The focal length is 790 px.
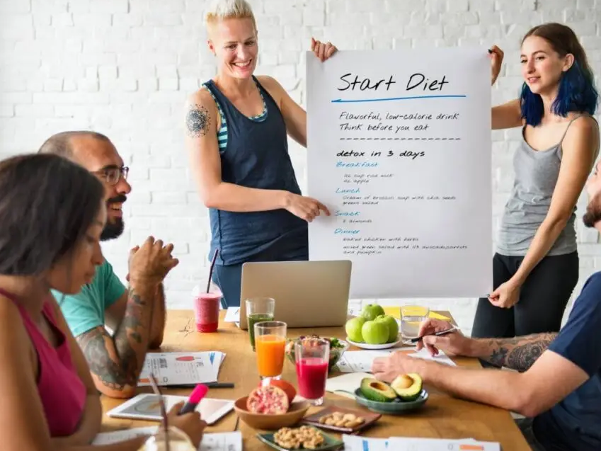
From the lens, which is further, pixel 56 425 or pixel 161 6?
pixel 161 6

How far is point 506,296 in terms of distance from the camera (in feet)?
9.69

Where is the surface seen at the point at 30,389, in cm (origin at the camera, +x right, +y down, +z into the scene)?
(-42, 26, 124)

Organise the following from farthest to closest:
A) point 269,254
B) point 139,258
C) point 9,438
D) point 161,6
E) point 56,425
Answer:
point 161,6 → point 269,254 → point 139,258 → point 56,425 → point 9,438

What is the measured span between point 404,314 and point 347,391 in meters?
0.54

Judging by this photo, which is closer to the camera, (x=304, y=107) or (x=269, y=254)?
(x=269, y=254)

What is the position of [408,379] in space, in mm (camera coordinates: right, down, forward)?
(236, 337, 1749)

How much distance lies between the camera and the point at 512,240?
122 inches

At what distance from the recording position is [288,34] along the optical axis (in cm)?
443

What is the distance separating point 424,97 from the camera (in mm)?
2831

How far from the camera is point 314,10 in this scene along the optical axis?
441 centimetres

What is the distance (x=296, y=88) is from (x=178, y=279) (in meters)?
1.29

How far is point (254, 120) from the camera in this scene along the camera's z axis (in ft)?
9.54

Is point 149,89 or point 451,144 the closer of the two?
point 451,144

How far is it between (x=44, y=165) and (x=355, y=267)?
1673mm

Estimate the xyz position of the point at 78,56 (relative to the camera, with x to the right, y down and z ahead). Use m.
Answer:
(-1.25, -0.95, 4.44)

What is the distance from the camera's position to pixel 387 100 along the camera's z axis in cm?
283

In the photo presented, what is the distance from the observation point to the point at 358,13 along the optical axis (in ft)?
14.5

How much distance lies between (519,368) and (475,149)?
3.15ft

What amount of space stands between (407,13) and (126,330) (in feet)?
10.2

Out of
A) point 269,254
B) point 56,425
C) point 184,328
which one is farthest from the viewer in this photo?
point 269,254

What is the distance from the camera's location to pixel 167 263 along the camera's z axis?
6.33 feet

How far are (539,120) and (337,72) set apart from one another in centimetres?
83
